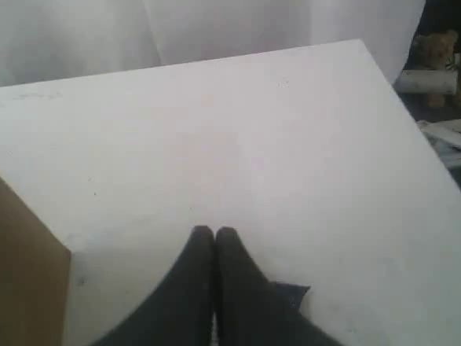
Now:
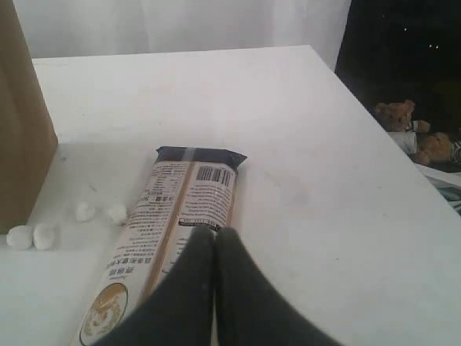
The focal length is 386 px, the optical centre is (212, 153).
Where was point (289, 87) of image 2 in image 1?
[345, 127]
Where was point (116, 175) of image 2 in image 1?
hidden
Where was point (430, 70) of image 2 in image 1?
out of view
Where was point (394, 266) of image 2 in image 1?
out of view
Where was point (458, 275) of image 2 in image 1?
out of view
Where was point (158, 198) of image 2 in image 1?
out of view
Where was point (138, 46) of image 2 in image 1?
[146, 49]
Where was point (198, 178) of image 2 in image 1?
out of view
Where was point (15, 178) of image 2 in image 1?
out of view
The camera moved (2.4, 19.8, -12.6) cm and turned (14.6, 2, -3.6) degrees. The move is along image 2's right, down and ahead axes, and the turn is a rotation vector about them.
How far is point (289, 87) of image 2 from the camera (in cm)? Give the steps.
Match in image 1: (345, 127)
Lens distortion: small
With the camera's turn undone = (345, 127) rotated by (-14.6, -2, 3.6) degrees = (331, 234)
Parallax in y = 234 - 87 = 147 px
Pixels from centre = 234 - 153 = 81 px
Depth = (focal length · move down - pixels from centre · move ahead) / parallax = (386 · 19.8 - 81 · (-12.6)) / 147 = (7642.8 - (-1020.6)) / 147 = 8663.4 / 147 = 58.9 cm
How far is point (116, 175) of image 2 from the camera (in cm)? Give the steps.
Match in image 1: hidden, so can't triangulate
Depth by eye ≈ 41.8 cm
